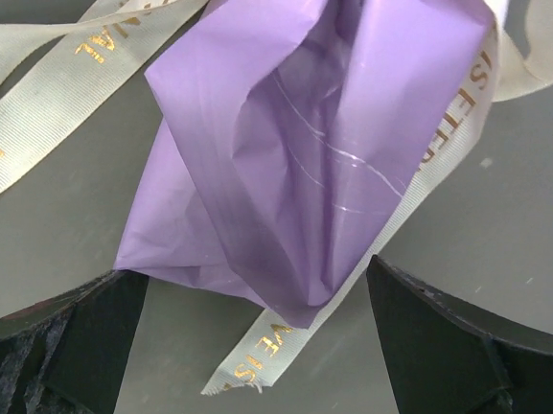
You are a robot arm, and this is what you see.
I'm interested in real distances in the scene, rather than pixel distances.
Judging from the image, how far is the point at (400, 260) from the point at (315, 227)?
Approx. 7.5cm
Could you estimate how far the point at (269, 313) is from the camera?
Approx. 16.3cm
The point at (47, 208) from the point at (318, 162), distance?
Approx. 10.8cm
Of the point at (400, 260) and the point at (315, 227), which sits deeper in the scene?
The point at (400, 260)
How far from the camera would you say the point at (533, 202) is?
Approx. 18.0cm
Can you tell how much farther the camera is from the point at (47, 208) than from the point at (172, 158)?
Approx. 2.8cm
